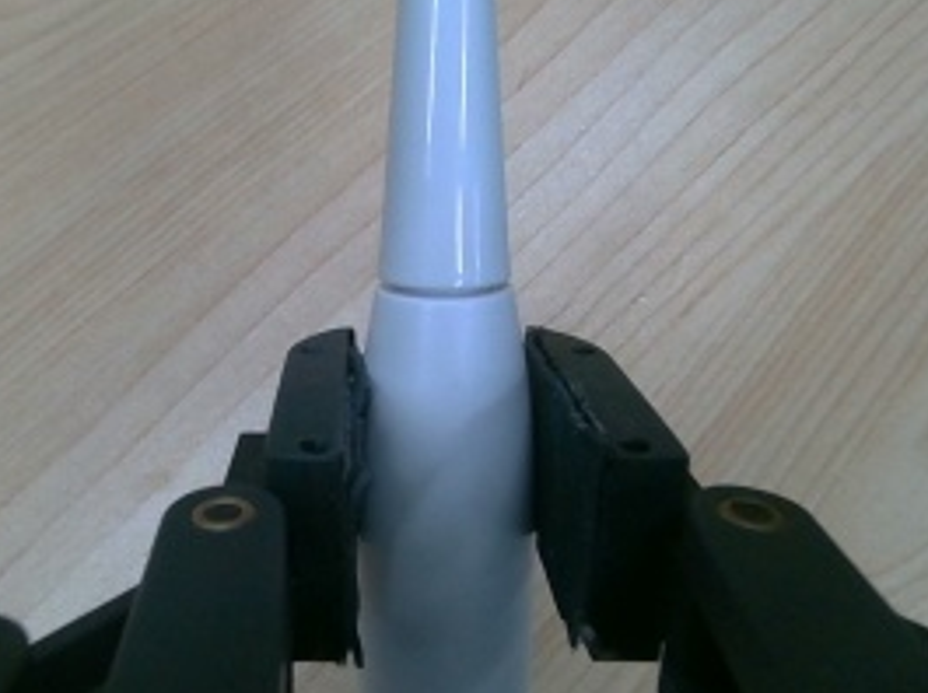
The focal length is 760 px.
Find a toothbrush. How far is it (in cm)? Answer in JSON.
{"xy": [446, 533], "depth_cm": 9.2}
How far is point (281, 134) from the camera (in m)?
0.185
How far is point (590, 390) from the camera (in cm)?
8.7
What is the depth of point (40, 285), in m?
0.182
